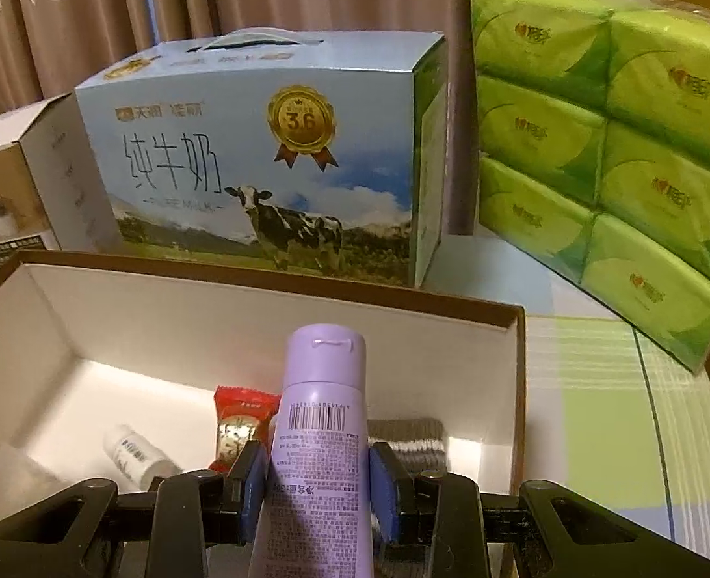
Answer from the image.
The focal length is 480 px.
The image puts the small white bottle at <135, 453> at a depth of 0.266 meters.
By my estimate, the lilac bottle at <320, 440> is 0.128 meters from the camera.
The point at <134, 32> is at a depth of 1.035 meters.
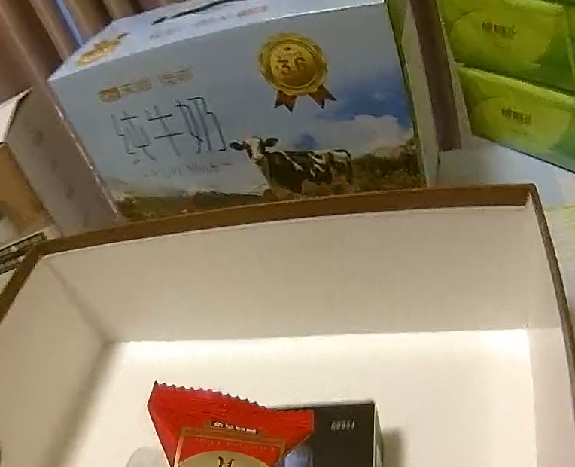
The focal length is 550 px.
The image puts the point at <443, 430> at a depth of 0.313 meters.
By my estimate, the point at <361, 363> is 0.368 meters from the camera.
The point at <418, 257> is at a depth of 0.332 meters.
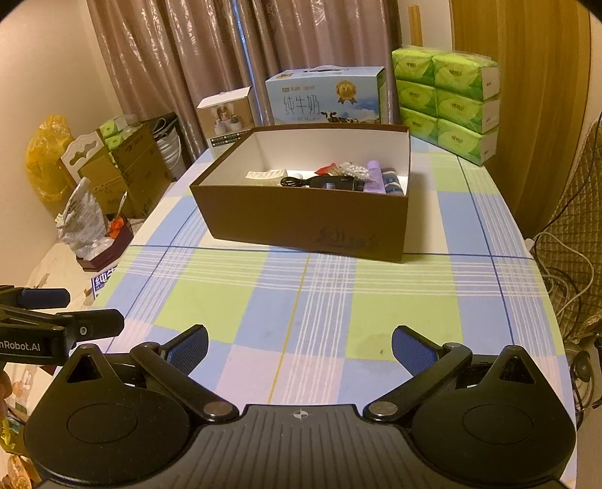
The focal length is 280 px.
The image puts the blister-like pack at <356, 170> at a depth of 0.480 meters.
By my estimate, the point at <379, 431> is 0.049 meters from the camera.
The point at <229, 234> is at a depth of 0.488 meters.
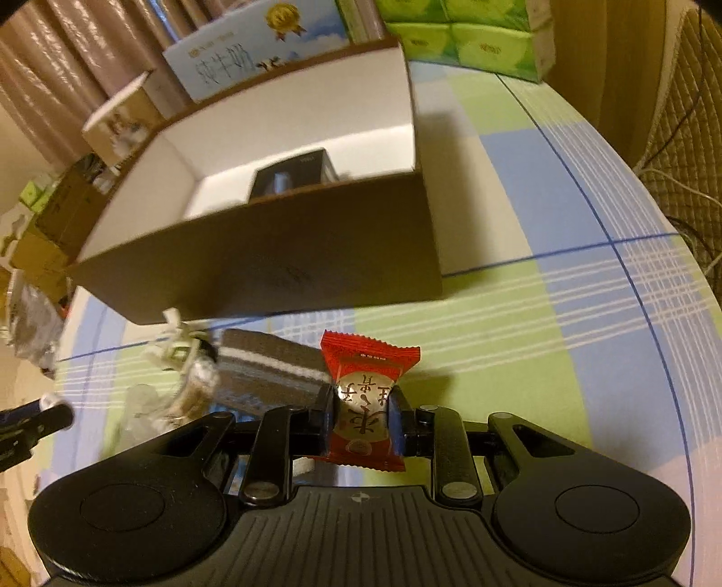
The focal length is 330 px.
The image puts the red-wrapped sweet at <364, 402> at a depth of 0.124 meters.
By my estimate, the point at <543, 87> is 0.339 meters from the camera.
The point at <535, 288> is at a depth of 0.223 meters.
